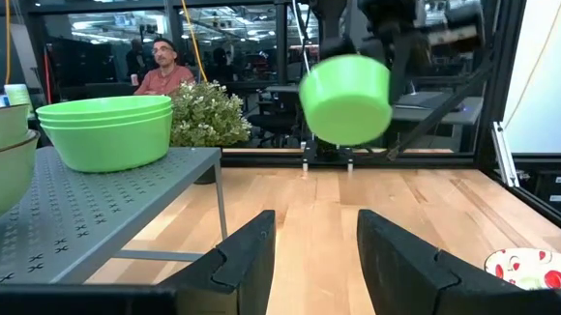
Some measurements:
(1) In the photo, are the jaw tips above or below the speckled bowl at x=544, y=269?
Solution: above
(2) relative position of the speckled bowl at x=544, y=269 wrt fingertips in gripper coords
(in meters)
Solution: right by 0.244, down by 0.143 and forward by 0.163
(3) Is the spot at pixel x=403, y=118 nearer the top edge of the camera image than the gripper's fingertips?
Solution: yes
